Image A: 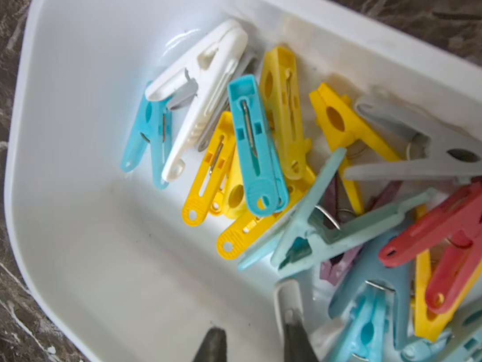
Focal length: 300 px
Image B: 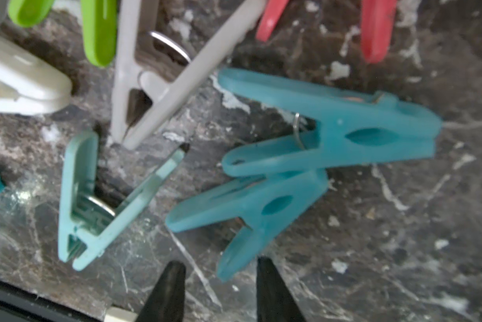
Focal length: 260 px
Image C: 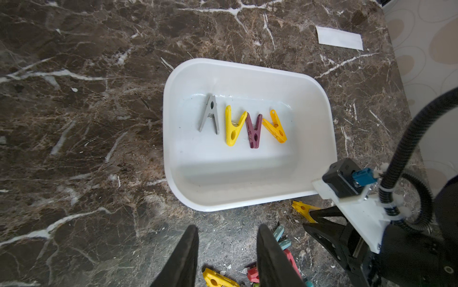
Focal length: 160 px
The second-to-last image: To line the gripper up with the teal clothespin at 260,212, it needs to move 12mm right.
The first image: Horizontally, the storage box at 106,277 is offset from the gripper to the left.
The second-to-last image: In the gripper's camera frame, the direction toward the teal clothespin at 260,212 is up.
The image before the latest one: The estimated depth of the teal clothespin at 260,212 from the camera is 82mm.
